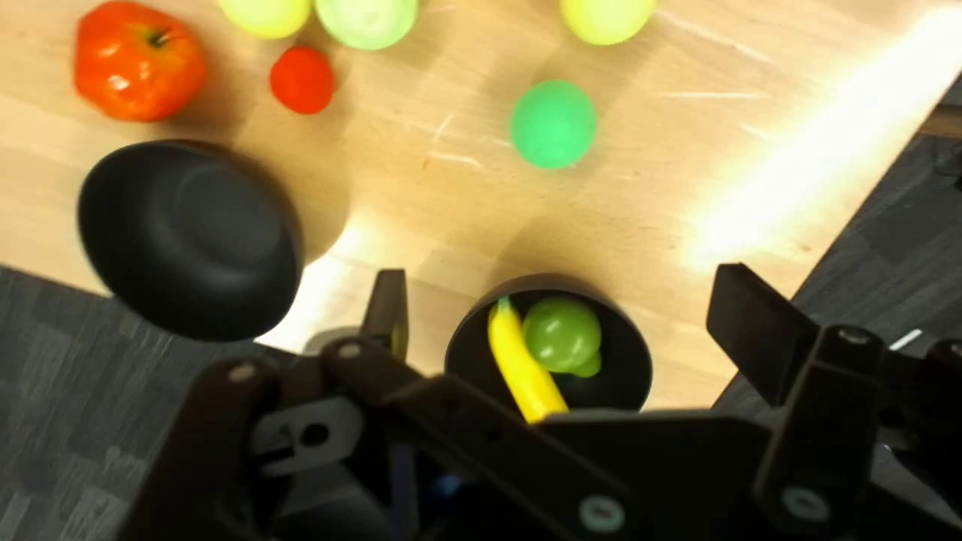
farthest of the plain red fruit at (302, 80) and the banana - the banana
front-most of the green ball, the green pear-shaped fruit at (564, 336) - the green ball
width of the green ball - 61 mm
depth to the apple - 371 mm
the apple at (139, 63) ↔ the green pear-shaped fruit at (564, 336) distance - 361 mm
